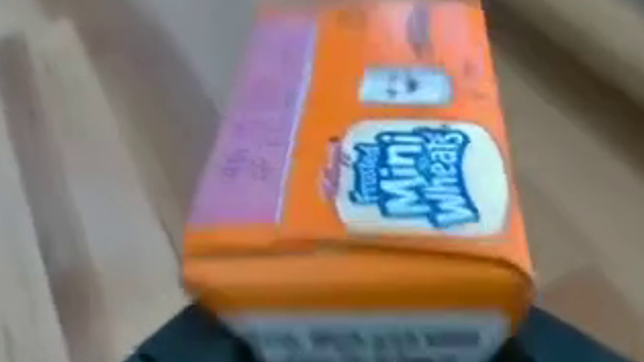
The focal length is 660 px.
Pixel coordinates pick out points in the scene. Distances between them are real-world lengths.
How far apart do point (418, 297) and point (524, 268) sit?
13 millimetres

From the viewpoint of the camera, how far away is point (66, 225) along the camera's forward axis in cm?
24.8

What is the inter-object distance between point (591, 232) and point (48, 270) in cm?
19.4

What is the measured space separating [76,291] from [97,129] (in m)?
0.08

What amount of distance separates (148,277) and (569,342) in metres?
0.18

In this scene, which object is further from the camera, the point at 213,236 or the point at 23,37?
the point at 23,37

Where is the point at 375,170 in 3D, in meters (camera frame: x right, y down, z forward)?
(0.007, -0.001, 0.089)

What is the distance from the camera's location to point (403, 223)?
0.08 metres

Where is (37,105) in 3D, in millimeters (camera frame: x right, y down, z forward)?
(-130, -35, 296)

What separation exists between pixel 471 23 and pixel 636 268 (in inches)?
5.81

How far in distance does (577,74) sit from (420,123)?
225mm

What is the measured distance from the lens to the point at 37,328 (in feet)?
0.71

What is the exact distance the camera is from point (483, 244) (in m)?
0.08

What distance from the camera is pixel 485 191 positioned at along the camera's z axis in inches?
3.34

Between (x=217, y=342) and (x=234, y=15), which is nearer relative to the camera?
(x=217, y=342)

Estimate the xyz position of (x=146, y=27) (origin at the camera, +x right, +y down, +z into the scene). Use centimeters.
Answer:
(-9.0, -7.8, 33.4)

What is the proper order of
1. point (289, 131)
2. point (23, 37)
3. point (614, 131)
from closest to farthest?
point (289, 131)
point (614, 131)
point (23, 37)

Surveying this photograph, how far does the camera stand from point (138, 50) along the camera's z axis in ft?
1.05

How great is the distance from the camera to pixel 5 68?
316mm

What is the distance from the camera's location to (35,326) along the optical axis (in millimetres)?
219

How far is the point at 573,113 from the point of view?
0.911 feet

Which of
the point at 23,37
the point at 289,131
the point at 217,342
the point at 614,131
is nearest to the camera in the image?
the point at 217,342
